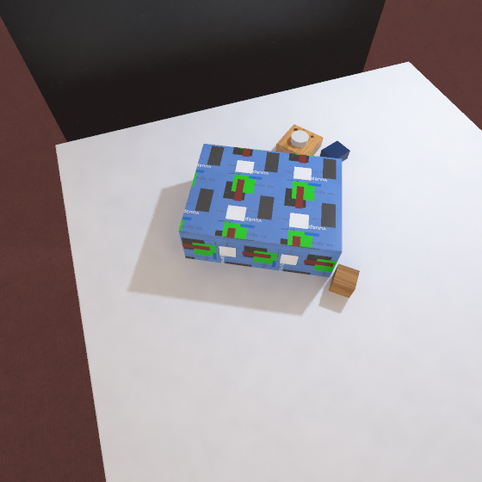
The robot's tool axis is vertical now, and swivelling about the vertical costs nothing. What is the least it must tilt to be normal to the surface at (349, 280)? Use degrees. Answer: 0
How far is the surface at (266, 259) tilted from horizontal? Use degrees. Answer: 90
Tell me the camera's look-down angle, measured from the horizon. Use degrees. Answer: 58
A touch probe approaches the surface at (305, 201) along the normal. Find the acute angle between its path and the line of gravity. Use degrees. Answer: 0
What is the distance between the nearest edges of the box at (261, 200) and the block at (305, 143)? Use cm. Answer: 5.6
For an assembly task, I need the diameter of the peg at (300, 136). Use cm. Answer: 3.5
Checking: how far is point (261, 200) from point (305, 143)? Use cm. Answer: 21.9
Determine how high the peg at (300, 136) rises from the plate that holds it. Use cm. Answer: 1.3
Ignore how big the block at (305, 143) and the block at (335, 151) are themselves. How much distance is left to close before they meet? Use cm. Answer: 1.3
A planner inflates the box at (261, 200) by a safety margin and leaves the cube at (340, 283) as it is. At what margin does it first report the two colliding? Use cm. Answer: 0.5
